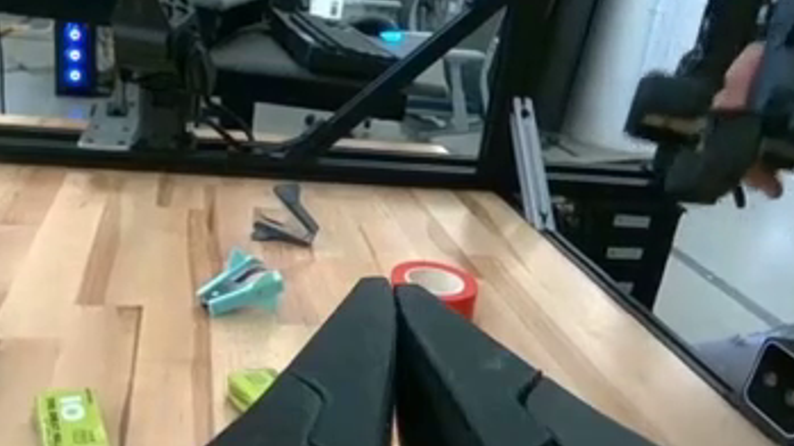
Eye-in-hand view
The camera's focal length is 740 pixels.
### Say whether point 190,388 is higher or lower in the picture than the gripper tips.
lower

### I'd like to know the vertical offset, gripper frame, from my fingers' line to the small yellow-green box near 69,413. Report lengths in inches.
6.8 in down

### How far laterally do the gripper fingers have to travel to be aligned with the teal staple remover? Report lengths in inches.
2.7 in to the left

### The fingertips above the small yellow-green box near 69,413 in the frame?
yes

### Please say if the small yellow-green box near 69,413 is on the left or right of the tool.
left

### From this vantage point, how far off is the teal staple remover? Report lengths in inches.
20.2 in

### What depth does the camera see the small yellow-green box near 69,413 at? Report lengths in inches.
14.2 in

